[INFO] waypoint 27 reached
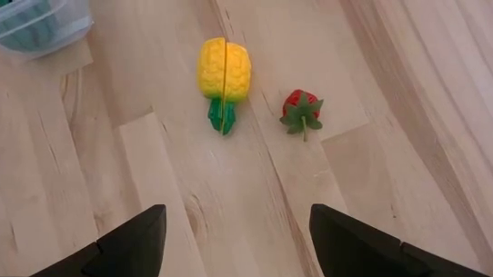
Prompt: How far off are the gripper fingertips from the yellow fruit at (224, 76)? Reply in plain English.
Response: It's 6.5 inches.

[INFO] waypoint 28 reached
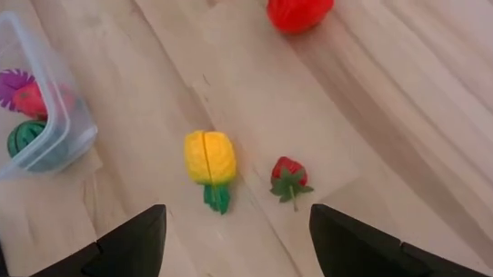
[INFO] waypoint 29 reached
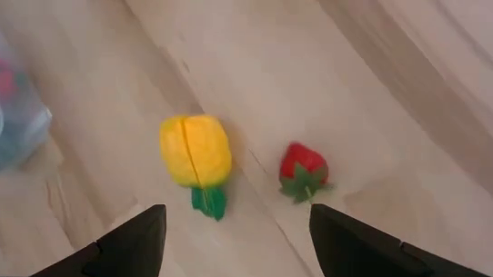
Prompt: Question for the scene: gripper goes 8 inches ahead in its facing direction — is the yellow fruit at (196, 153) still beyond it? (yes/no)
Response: No

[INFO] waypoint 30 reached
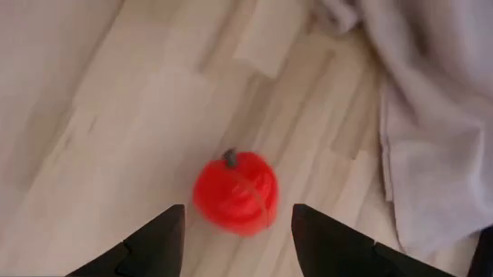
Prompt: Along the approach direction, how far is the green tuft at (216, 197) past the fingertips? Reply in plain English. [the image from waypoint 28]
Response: That'd be 6.0 inches.

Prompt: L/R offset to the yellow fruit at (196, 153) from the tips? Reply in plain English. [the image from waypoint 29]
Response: Approximately 0.9 inches to the left.

